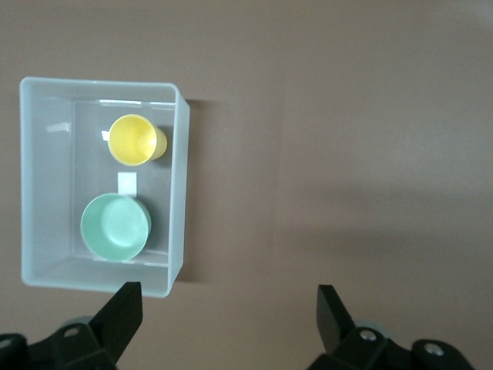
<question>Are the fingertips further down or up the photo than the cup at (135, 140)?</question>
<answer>down</answer>
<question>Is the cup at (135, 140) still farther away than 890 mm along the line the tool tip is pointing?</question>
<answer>no</answer>
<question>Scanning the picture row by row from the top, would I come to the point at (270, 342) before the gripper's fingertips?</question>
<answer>no</answer>
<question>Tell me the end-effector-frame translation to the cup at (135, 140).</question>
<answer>left 0.190 m, up 0.114 m and forward 0.374 m</answer>
